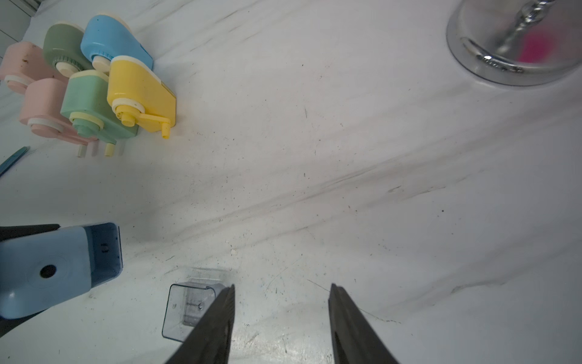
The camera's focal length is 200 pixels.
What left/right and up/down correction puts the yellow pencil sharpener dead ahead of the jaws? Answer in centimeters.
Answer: Left 19 centimetres / up 6 centimetres.
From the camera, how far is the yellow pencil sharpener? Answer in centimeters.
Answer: About 27 centimetres.
